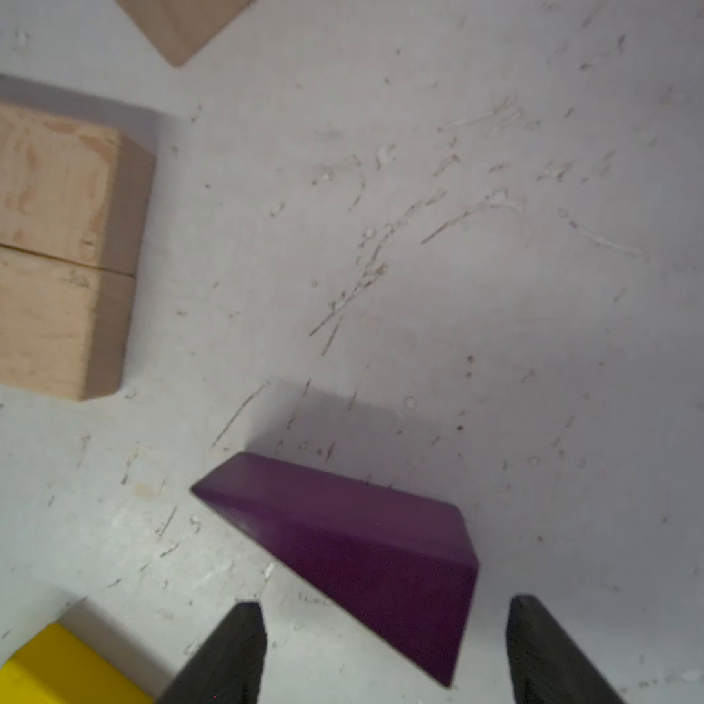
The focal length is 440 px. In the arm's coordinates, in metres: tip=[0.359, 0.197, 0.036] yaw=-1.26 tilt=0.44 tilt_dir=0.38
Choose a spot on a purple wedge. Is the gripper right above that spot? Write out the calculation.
Purple wedge: pixel (359, 553)
Going straight down, the gripper lands at: (384, 625)
Error right in the picture ≈ -0.005 m
Error up in the picture ≈ 0.018 m
Picture right, in the arm's axes = (cos(yaw), sin(yaw)) = (cos(-1.26), sin(-1.26)) = (0.306, -0.952)
Picture up, in the arm's axes = (-sin(yaw), cos(yaw)) = (0.952, 0.306)
Move = error right × picture right + error up × picture up = -0.005 × (0.306, -0.952) + 0.018 × (0.952, 0.306) = (0.016, 0.010) m
Goal = tip + move = (0.359, 0.197) + (0.016, 0.010) = (0.375, 0.207) m
Length of the move = √(0.016² + 0.010²) = 0.019 m
Lined up (within 0.02 m)? 0.019 < 0.02, so yes
